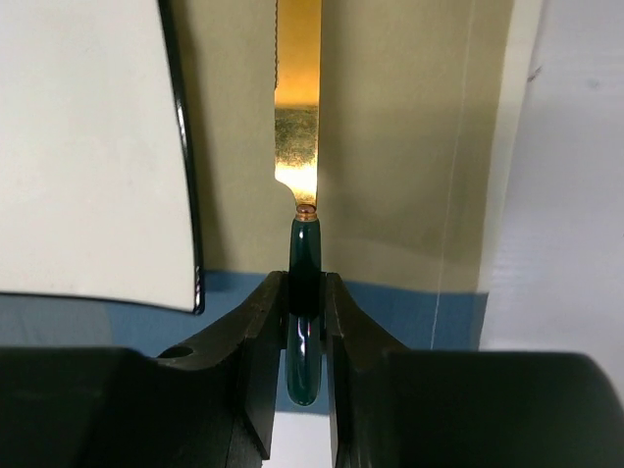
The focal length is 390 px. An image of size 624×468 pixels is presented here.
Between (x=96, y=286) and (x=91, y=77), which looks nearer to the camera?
(x=91, y=77)

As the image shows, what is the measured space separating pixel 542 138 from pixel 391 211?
0.061 meters

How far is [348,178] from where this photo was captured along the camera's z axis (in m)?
0.153

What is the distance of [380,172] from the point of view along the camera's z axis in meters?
0.150

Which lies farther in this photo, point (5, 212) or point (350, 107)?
point (5, 212)

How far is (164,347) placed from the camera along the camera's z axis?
0.658ft

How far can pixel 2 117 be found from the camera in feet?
0.518

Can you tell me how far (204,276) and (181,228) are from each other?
0.104 ft

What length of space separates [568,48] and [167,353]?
0.497ft

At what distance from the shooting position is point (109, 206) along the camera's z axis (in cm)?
16.5

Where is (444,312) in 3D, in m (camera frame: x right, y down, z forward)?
(0.058, 0.034, 0.166)

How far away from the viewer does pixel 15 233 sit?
0.587 ft

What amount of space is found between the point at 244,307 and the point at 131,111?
9.3 centimetres

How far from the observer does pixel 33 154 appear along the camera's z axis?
0.162m

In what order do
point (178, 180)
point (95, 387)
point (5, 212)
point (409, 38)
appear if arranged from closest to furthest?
1. point (95, 387)
2. point (409, 38)
3. point (178, 180)
4. point (5, 212)

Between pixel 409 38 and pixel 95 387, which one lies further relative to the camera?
pixel 409 38

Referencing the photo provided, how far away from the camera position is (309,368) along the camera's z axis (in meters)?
0.147

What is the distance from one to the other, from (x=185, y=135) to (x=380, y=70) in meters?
0.077

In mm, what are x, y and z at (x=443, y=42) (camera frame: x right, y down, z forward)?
(45, -65, 128)

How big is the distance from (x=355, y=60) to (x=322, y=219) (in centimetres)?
6.3

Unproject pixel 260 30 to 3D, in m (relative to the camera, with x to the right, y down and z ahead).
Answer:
(-0.018, -0.072, 0.135)

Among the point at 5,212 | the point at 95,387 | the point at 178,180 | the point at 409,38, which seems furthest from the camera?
the point at 5,212

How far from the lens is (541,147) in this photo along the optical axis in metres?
0.140
